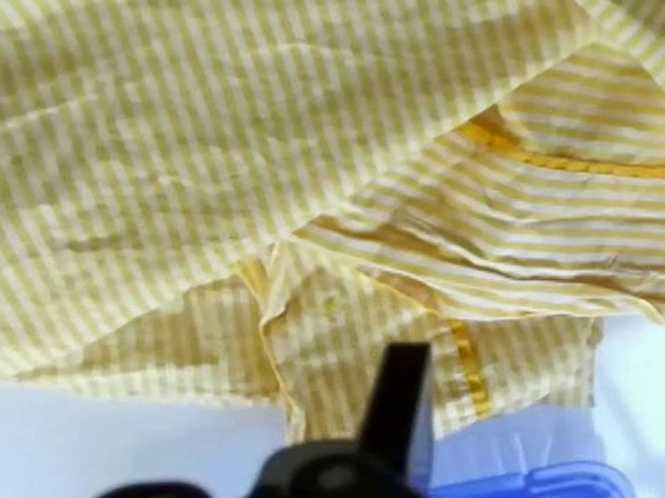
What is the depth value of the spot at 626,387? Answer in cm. Roughly 51.3 cm from the viewpoint.
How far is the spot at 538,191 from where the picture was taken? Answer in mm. Depth: 441 mm.
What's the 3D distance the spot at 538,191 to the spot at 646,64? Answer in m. roughly 0.076 m
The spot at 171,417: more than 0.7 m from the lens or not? no
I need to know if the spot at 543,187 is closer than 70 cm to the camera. yes
